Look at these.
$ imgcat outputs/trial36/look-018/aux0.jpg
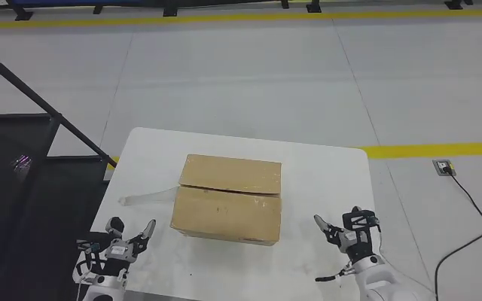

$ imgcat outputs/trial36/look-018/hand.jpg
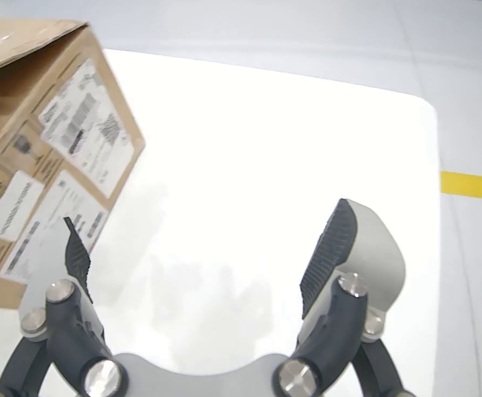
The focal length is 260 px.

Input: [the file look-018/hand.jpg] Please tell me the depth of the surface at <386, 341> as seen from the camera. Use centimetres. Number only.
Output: 25.3
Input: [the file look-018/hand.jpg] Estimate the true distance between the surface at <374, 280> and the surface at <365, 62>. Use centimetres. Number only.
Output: 153.9
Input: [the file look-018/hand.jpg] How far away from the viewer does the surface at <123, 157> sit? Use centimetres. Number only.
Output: 30.2
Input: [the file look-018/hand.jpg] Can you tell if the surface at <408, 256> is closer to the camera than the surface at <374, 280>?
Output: No
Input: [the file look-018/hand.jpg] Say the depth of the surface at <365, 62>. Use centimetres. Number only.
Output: 132.8
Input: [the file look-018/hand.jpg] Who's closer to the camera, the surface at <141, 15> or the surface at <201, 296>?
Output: surface at <201, 296>
